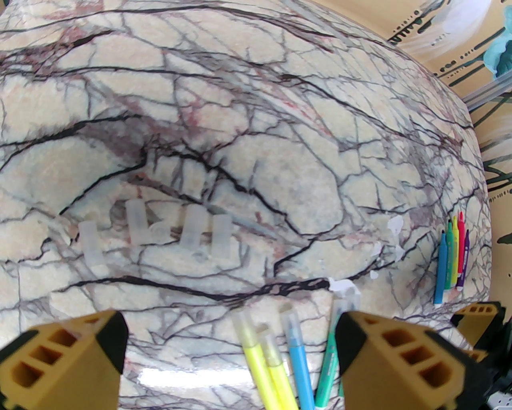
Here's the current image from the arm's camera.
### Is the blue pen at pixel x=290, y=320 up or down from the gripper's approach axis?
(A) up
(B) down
B

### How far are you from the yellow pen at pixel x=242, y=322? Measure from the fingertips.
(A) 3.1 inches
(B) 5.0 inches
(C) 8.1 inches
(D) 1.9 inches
B

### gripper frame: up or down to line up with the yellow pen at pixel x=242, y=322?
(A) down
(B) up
A

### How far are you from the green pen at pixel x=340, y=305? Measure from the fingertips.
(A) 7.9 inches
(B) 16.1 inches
A

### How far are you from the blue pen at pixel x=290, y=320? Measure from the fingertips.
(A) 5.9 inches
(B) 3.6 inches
A

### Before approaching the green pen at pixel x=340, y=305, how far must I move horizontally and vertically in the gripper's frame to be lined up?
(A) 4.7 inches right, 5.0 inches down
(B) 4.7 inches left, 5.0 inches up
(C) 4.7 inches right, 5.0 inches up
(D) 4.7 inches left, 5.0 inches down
A

